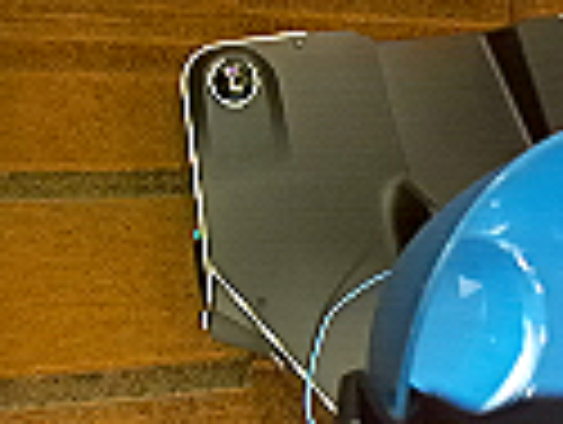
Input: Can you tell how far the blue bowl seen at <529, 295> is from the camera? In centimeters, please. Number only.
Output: 17.7
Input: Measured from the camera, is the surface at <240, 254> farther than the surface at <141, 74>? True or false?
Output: False
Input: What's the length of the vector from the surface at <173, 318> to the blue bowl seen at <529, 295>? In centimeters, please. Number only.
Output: 62.7
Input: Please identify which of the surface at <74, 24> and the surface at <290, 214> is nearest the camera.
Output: surface at <290, 214>
